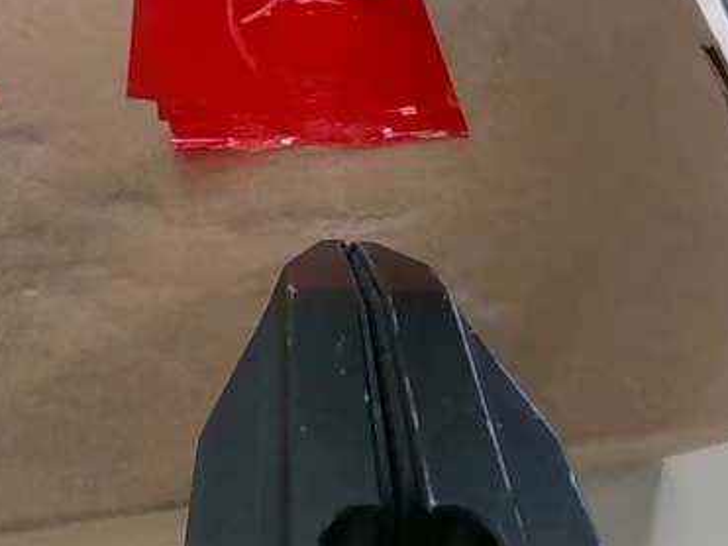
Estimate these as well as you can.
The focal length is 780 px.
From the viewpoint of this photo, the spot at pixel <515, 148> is 0.118 meters away.
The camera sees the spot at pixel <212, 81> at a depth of 0.113 meters.
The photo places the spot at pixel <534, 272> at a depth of 0.110 meters.
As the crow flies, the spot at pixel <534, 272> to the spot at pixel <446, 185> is 0.017 meters.
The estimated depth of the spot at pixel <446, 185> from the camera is 0.114 meters.
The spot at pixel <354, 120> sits 0.116 meters from the camera.
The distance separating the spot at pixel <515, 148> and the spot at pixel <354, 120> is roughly 0.025 meters.
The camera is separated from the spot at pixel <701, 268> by 0.116 meters.
